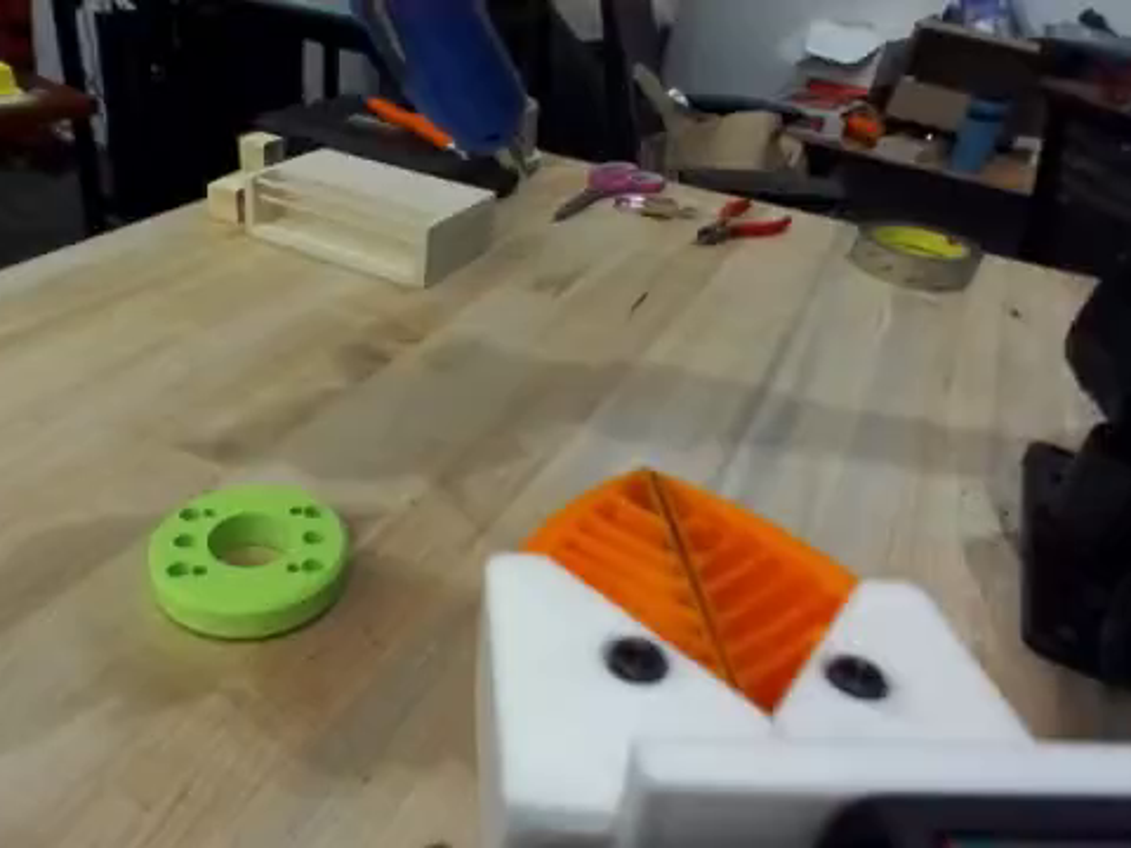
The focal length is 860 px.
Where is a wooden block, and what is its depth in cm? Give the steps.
Pixel: (382, 220)
Opposite edges: (247, 186), (487, 248)
Size in the image = √((487 − 247)² + (248 − 186)²) = 248 px
True size ≈ 21.4 cm
Depth = focal length × true size ÷ size in the image = 860 × 21.4 ÷ 248 = 74.2 cm
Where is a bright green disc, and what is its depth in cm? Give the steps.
Pixel: (250, 545)
Opposite edges: (149, 561), (345, 561)
Size in the image = 345 − 149 = 196 px
True size ≈ 8.4 cm
Depth = focal length × true size ÷ size in the image = 860 × 8.4 ÷ 196 = 36.9 cm
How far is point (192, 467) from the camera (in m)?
0.465
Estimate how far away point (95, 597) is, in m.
0.380
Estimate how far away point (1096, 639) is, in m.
0.394
